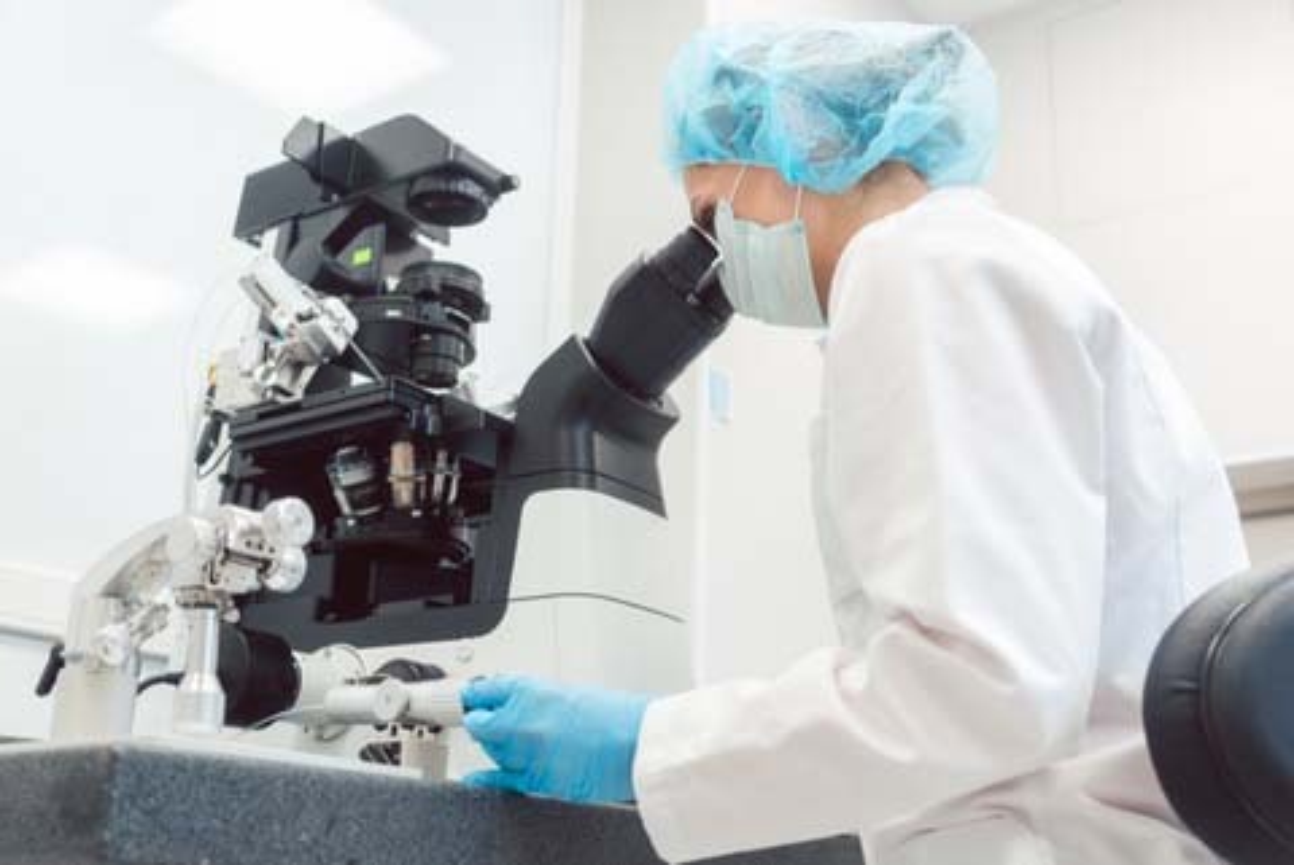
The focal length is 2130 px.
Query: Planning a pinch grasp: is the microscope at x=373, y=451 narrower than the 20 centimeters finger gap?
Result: no
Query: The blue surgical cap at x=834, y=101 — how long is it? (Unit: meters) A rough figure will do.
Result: 0.28 meters
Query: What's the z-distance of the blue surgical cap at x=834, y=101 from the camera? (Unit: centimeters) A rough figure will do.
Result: 178 centimeters
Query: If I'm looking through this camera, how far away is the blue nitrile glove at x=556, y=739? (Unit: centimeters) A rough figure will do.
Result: 150 centimeters
